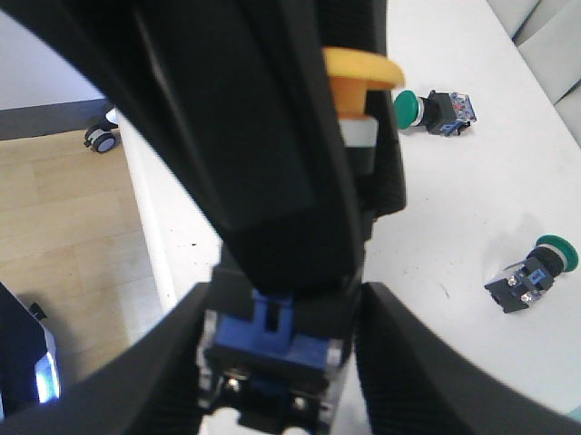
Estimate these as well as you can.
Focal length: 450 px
which nearer the surface at column 176, row 366 or the surface at column 66, row 169: the surface at column 176, row 366
range to the surface at column 67, row 214: 0.998 metres
the surface at column 31, row 301 distance from lens: 0.917 metres
3D dist the surface at column 64, row 145 to the surface at column 176, row 366: 1.103 metres
the surface at column 81, row 245 camera depth: 0.982 metres
closer one (the surface at column 285, row 380, the surface at column 64, row 145): the surface at column 285, row 380
